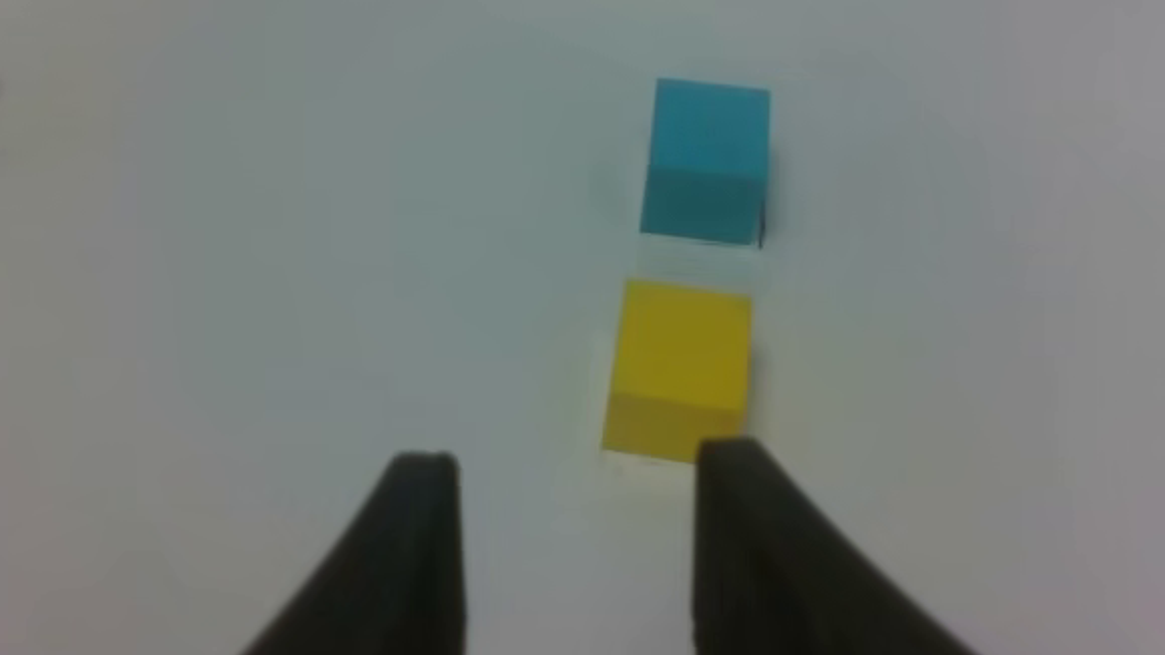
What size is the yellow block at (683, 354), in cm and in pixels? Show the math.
True size ≈ 5.2 cm
Endpoints: (668, 457), (694, 290)
Size in pixels = √((694 − 668)² + (457 − 290)²) = 169 px
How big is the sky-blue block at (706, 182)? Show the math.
True size ≈ 5.4 cm
Endpoints: (700, 238), (718, 86)
Size in pixels = √((718 − 700)² + (238 − 86)²) = 153 px
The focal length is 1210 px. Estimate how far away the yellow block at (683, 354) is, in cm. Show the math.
Depth = focal length × true size / size in pixels = 1210 × 5.2 / 169 = 37.2 cm
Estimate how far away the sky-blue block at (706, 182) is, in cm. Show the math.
Depth = focal length × true size / size in pixels = 1210 × 5.4 / 153 = 42.7 cm
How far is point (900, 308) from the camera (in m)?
0.418
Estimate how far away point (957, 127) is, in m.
0.470
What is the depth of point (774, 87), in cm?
48.6
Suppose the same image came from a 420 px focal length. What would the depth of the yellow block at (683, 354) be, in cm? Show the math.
Depth = focal length × true size / size in pixels = 420 × 5.2 / 169 = 12.9 cm
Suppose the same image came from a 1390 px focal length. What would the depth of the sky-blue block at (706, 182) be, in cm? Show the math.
Depth = focal length × true size / size in pixels = 1390 × 5.4 / 153 = 49.1 cm
